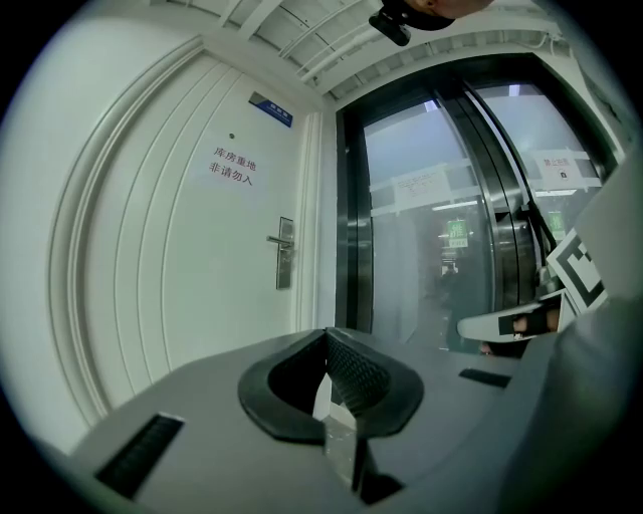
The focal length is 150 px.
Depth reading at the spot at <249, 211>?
Roughly 567 mm.
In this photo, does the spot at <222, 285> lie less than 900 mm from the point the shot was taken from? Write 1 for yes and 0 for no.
1
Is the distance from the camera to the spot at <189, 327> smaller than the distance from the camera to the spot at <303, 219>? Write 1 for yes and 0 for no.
1
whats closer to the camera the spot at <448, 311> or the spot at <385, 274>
The spot at <448, 311>.
